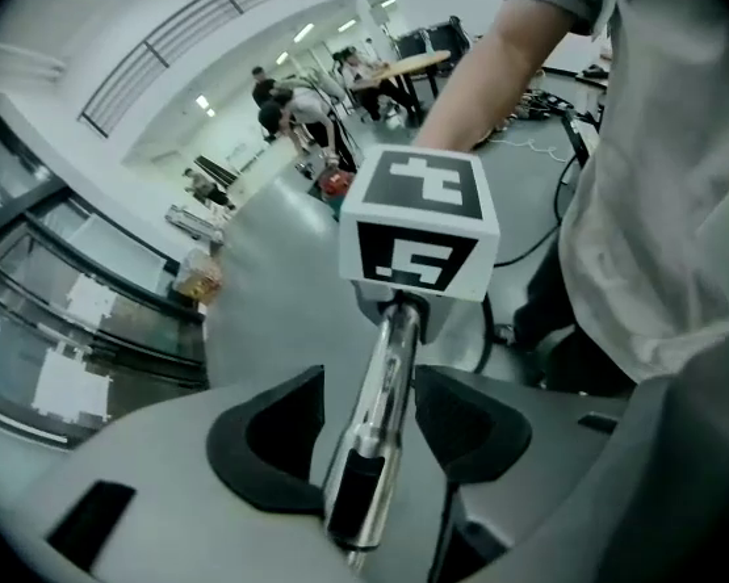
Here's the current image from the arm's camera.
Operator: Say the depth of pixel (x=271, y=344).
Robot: 1.51 m.
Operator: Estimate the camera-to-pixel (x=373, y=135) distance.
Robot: 2.27 m.
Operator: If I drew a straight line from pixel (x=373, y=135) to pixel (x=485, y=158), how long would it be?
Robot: 1.69 m.
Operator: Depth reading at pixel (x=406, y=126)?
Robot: 2.03 m.
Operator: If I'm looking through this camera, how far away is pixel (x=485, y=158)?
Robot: 1.32 m.
